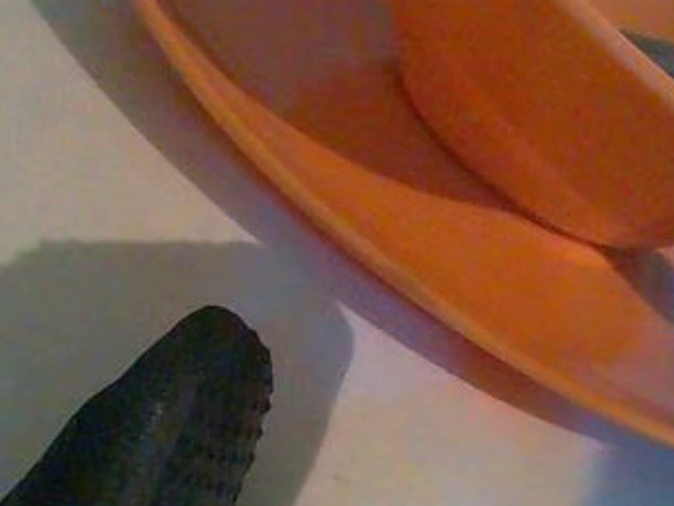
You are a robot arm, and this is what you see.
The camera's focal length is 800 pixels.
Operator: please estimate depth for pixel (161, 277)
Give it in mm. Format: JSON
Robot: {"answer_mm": 110}
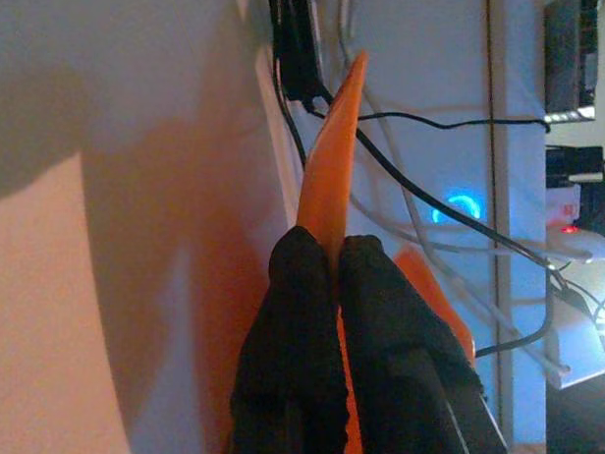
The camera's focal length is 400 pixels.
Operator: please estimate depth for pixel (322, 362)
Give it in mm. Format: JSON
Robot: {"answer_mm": 60}
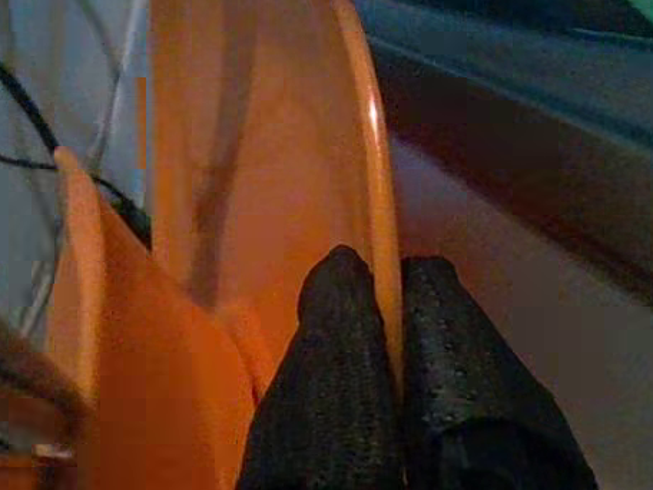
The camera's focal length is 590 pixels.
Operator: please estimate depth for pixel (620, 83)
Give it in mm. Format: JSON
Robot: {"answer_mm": 78}
